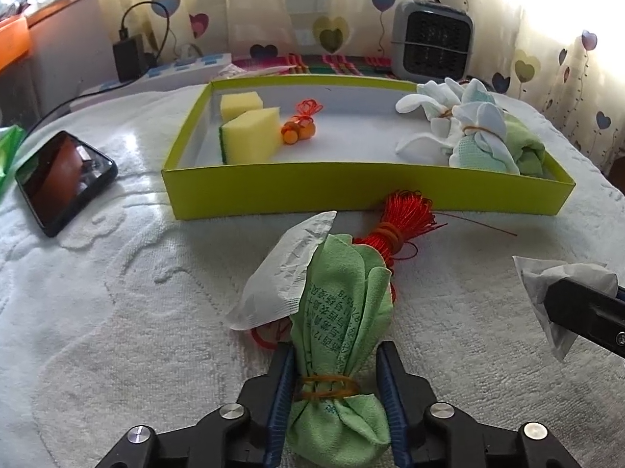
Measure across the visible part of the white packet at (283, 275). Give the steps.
True size: about 5.6 cm
Edges: (252, 328), (322, 212)
Apparent size = sqrt((322 - 252)^2 + (328 - 212)^2) = 135 px
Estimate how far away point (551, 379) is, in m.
0.123
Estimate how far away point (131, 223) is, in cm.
16.3
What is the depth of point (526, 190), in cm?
17.8
